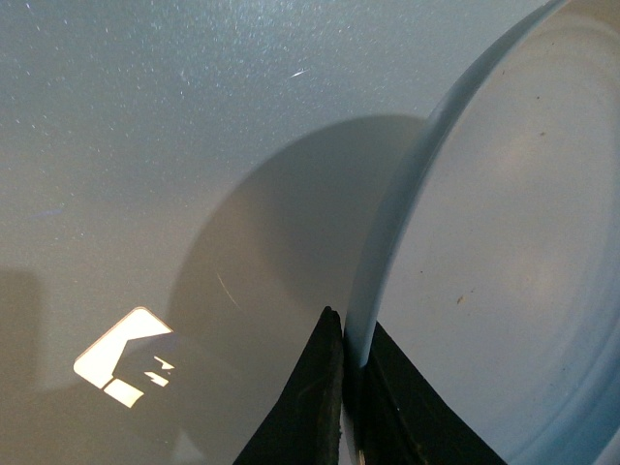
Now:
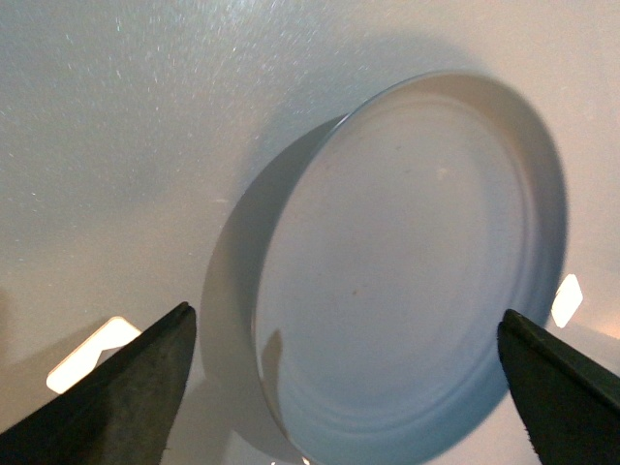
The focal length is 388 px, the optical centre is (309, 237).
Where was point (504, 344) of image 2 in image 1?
on the gripper
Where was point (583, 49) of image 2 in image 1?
out of view
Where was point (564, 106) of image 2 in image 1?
out of view
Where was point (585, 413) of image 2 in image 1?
on the gripper
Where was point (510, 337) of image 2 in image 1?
on the gripper
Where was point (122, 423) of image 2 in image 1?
on the gripper
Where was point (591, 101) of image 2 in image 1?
out of view
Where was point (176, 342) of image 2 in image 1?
on the gripper
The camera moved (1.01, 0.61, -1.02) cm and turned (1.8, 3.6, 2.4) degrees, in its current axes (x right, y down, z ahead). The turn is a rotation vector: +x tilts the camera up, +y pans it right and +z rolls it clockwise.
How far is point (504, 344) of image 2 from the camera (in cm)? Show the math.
In image 1: it moves with the camera, so can't triangulate
Depth by eye ≈ 9.9 cm
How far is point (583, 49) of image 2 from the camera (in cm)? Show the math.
In image 1: out of view, so can't triangulate
Depth by eye ≈ 26.3 cm
